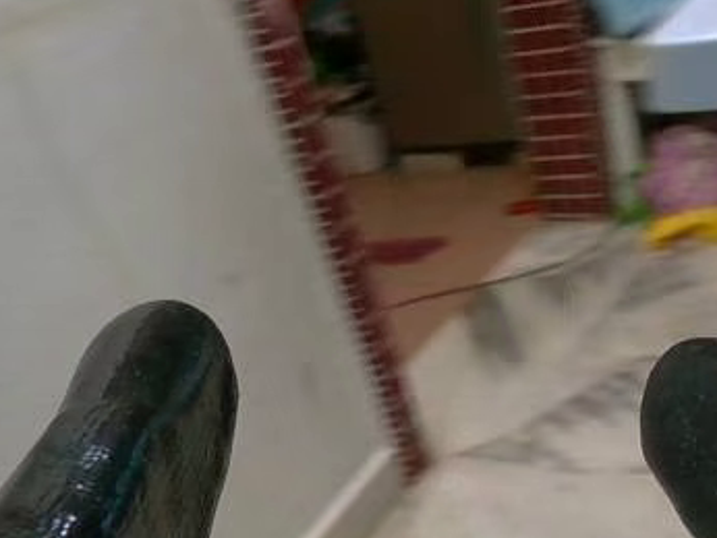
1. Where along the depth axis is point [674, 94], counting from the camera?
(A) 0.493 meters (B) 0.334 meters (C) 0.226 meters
A
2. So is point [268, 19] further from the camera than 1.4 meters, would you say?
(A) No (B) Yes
A
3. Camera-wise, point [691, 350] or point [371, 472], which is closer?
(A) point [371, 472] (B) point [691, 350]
B
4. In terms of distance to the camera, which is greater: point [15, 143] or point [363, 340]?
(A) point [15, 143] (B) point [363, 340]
B
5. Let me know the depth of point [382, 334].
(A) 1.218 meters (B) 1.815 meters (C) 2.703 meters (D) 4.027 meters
A
